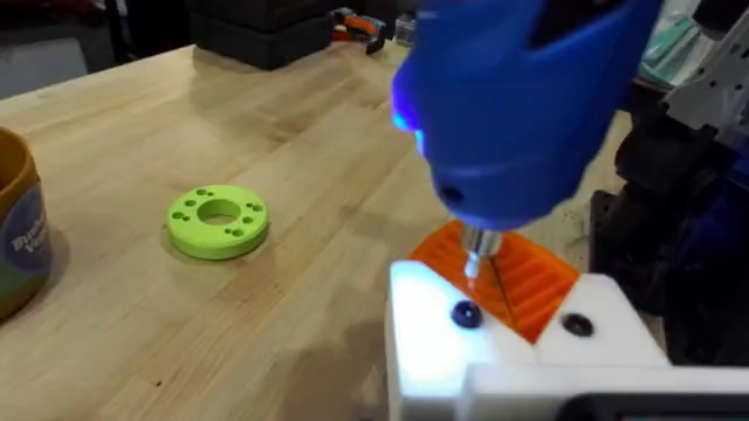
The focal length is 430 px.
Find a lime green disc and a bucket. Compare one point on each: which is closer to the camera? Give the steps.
Lime green disc: at (217, 220), depth ≈ 40.7 cm
Bucket: at (18, 222), depth ≈ 26.9 cm
Comparison: 26.9 < 40.7
Closer to the camera: bucket
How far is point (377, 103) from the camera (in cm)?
69.3
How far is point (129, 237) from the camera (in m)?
0.375
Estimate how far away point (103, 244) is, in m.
0.364
